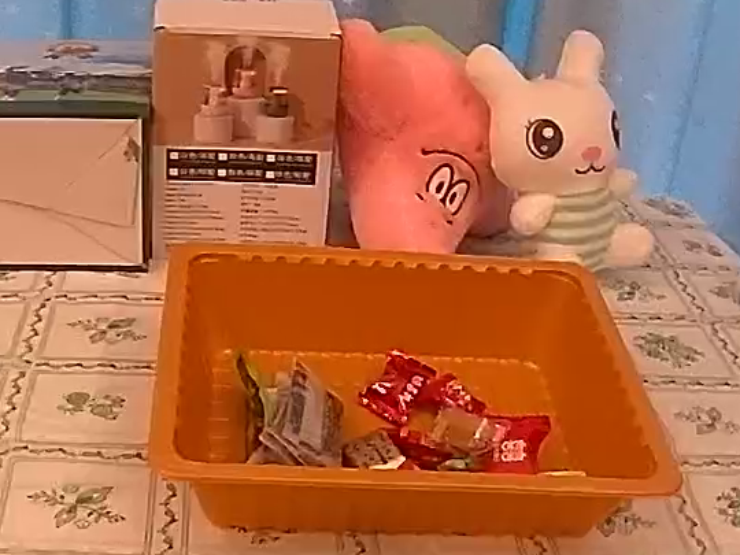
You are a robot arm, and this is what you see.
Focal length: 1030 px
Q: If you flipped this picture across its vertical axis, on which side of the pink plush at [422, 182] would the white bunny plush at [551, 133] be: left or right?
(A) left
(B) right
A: A
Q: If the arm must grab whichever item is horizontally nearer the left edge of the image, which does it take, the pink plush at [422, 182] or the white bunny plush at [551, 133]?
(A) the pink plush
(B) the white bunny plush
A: A
